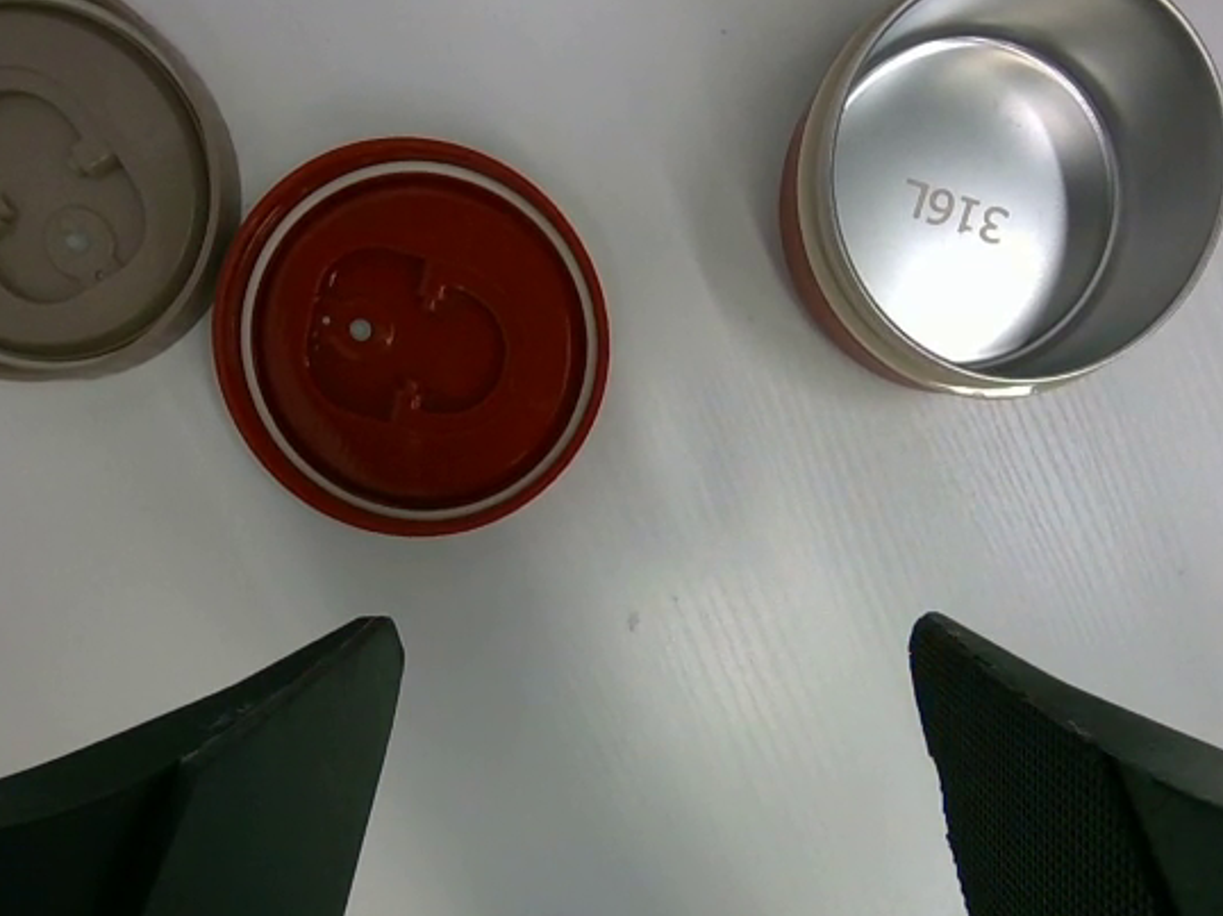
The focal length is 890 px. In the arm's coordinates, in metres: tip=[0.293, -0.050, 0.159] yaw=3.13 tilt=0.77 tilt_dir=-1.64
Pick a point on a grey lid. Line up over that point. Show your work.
Grey lid: at (71, 182)
Spot straight below the gripper: (629, 537)
Error right in the picture ~ -0.167 m
Error up in the picture ~ 0.111 m
Picture right, in the arm's axes = (cos(yaw), sin(yaw)) = (cos(3.13), sin(3.13)) = (-1.000, 0.012)
Picture up, in the arm's axes = (-sin(yaw), cos(yaw)) = (-0.012, -1.000)
Move = error right * picture right + error up * picture up = -0.167 * (-1.000, 0.012) + 0.111 * (-0.012, -1.000) = (0.166, -0.113) m
New position = tip + move = (0.293, -0.050) + (0.166, -0.113) = (0.459, -0.163) m
Distance to move = sqrt(0.166**2 + (-0.113)**2) = 0.201 m
Lined up to begin with (within 0.02 m)? 0.201 >= 0.02, so no
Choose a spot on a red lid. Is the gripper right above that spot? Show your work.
Red lid: at (414, 323)
Spot straight below the gripper: (629, 537)
Error right in the picture ~ -0.066 m
Error up in the picture ~ 0.068 m
Picture right, in the arm's axes = (cos(yaw), sin(yaw)) = (cos(3.13), sin(3.13)) = (-1.000, 0.012)
Picture up, in the arm's axes = (-sin(yaw), cos(yaw)) = (-0.012, -1.000)
Move = error right * picture right + error up * picture up = -0.066 * (-1.000, 0.012) + 0.068 * (-0.012, -1.000) = (0.065, -0.069) m
New position = tip + move = (0.293, -0.050) + (0.065, -0.069) = (0.358, -0.119) m
Distance to move = sqrt(0.065**2 + (-0.069)**2) = 0.095 m
Lined up (within 0.02 m)? 0.095 >= 0.02, so no
